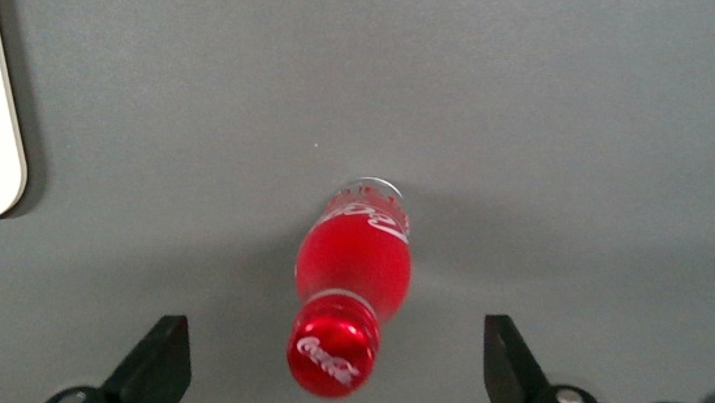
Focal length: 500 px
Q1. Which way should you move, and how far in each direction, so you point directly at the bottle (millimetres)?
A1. right 5 millimetres, then up 5 millimetres

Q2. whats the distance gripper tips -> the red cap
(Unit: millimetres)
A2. 10 millimetres

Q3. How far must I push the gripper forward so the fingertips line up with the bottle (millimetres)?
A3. 41 millimetres

